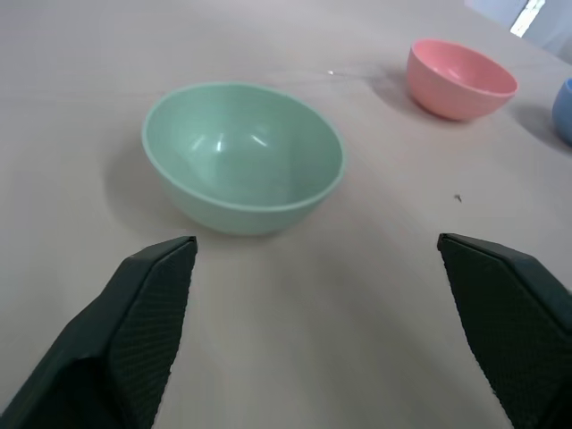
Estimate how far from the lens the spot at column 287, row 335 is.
Estimated at 20.1 cm.
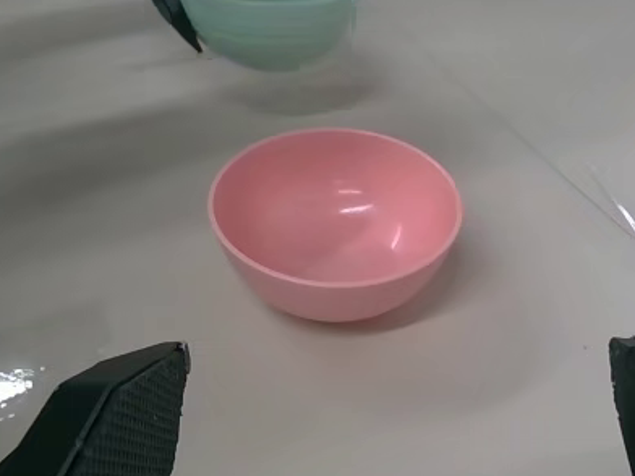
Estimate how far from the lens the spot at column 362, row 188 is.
Estimated at 38.8 cm.
